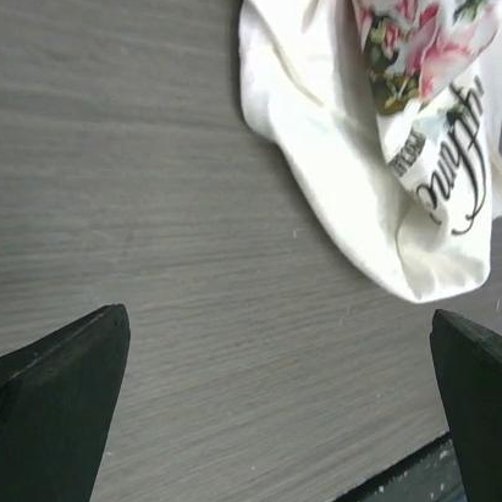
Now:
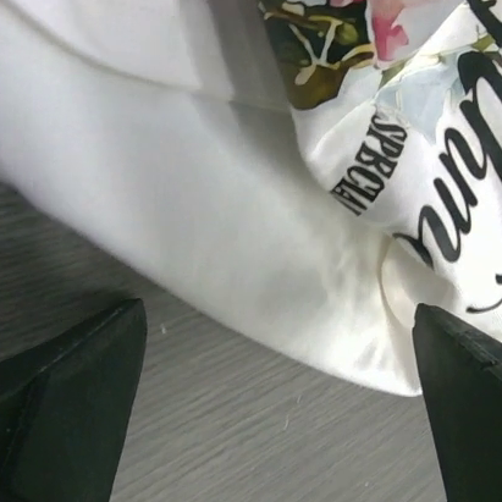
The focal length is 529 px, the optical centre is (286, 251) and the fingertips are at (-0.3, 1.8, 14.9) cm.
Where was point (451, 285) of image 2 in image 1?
[444, 215]
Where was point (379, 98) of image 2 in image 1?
[413, 122]
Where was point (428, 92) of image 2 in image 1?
[433, 124]
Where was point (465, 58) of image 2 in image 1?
[449, 112]
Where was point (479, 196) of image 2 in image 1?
[457, 173]
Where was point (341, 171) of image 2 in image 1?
[397, 150]
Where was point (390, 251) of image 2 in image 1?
[407, 214]
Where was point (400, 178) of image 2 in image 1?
[423, 157]
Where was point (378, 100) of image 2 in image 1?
[413, 122]
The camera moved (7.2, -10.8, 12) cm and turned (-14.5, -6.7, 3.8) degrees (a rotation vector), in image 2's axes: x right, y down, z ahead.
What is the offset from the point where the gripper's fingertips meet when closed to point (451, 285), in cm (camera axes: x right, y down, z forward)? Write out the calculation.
Match in image 1: (444, 215)
Lens distortion: small
Corrected for the turn = (444, 215) rotated by (14.5, 6.7, -3.8) degrees = (518, 56)
Shift in y = 56 - 285 = -229 px
Pixels from centre = 56 - 251 = -195 px
Depth = (focal length * move down - pixels from centre * move ahead) / shift = (529 * (-10.8) - (-195) * 12) / (-229) = (-5713.2 - (-2340)) / (-229) = -3373.2 / (-229) = 14.7 cm
Right of the camera = (x - centre x) * depth / focal length = (451 - 286) * 14.7 / 529 = 4.6 cm
Down from the camera = (y - centre y) * depth / focal length = (285 - 251) * 14.7 / 529 = 0.9 cm
From the fingertips = (right, down, depth) - fingertips = (4.6, 0.9, 14.7) - (-0.3, 1.8, 14.9) = (4.9, -0.9, -0.2) cm
Between the fingers? maybe
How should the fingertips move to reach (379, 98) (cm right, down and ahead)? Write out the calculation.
Match in image 1: (413, 122)
Lens distortion: small
Corrected for the turn = (413, 122) rotated by (14.5, 6.7, -3.8) degrees = (483, -53)
Shift in y = -53 - 98 = -151 px
Pixels from centre = -53 - 251 = -304 px
Depth = (focal length * move down - pixels from centre * move ahead) / shift = (529 * (-10.8) - (-304) * 12) / (-151) = (-5713.2 - (-3648)) / (-151) = -2065.2 / (-151) = 13.7 cm
Right of the camera = (x - centre x) * depth / focal length = (379 - 286) * 13.7 / 529 = 2.4 cm
Down from the camera = (y - centre y) * depth / focal length = (98 - 251) * 13.7 / 529 = -4.0 cm
From the fingertips = (right, down, depth) - fingertips = (2.4, -4.0, 13.7) - (-0.3, 1.8, 14.9) = (2.7, -5.8, -1.2) cm
Between the fingers? no
